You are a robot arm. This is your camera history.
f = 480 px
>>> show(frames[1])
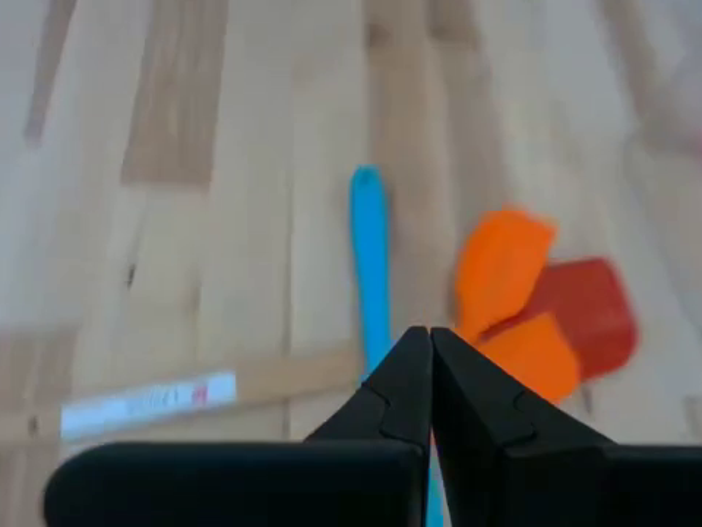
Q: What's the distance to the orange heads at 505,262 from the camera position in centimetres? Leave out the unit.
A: 23.2
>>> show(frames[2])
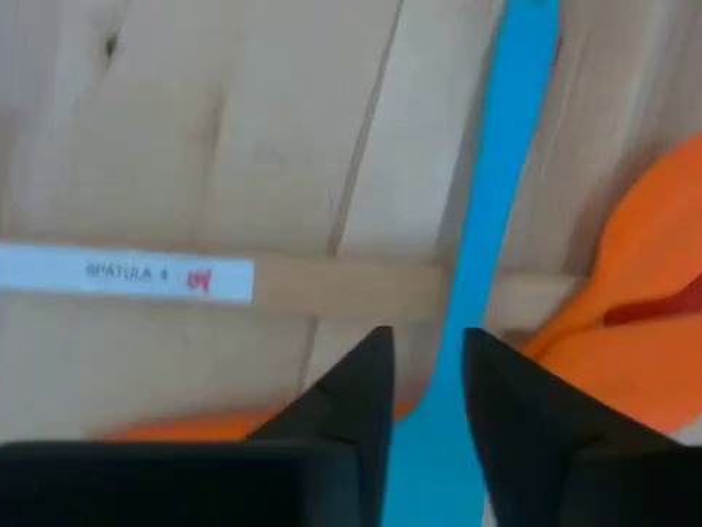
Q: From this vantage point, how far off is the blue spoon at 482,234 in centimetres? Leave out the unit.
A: 14.9
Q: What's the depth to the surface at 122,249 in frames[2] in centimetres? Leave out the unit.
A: 14.2
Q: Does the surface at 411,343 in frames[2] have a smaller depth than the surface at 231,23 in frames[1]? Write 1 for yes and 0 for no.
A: 1
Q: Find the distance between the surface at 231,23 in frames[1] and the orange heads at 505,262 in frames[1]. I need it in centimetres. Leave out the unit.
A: 22.7
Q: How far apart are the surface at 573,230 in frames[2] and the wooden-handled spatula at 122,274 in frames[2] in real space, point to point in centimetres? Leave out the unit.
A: 14.6
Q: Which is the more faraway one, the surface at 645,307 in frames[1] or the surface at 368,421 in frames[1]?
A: surface at 645,307 in frames[1]
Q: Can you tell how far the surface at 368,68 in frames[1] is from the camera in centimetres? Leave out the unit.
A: 30.1
